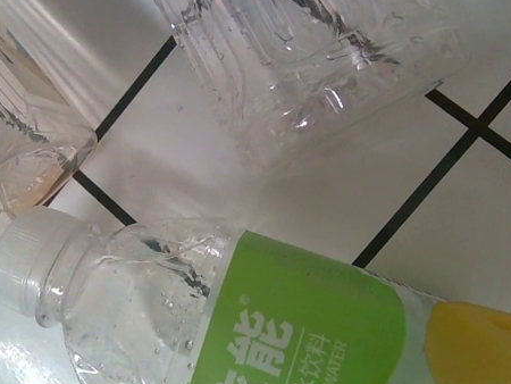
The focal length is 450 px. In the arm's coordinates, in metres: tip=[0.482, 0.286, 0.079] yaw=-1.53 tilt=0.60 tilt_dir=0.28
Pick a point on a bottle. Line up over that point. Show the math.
Bottle: at (202, 324)
Going straight down, the gripper lands at: (211, 320)
Gap right in the picture ≈ -0.002 m
Gap up in the picture ≈ -0.001 m
Picture right, in the arm's axes = (cos(yaw), sin(yaw)) = (cos(-1.53), sin(-1.53)) = (0.041, -0.999)
Picture up, in the arm's axes = (-sin(yaw), cos(yaw)) = (0.999, 0.041)
Move = gap right × picture right + gap up × picture up = -0.002 × (0.041, -0.999) + (-0.001) × (0.999, 0.041) = (-0.001, 0.002) m
Target = tip + move = (0.482, 0.286) + (-0.001, 0.002) = (0.481, 0.288) m
Length of the move = √((-0.001)² + 0.002²) = 0.002 m
Lined up already (within 0.02 m)? 0.002 < 0.02, so yes
